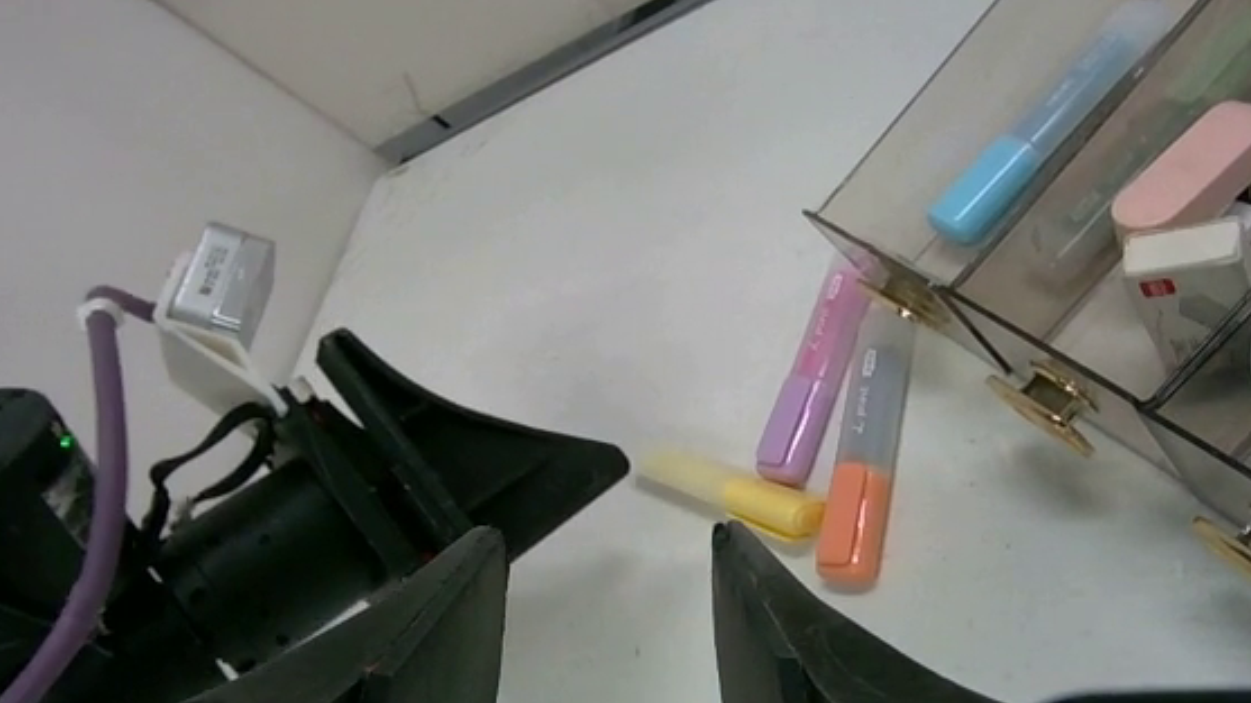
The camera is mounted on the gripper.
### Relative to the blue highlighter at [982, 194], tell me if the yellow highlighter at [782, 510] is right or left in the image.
left

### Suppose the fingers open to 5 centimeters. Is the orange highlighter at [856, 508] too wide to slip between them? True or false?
False.

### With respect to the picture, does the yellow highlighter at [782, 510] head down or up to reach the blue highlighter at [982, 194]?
up

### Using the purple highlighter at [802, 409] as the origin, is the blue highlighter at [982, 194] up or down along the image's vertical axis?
up

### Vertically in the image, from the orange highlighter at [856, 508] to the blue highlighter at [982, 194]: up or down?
up

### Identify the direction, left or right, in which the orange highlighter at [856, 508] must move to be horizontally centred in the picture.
left

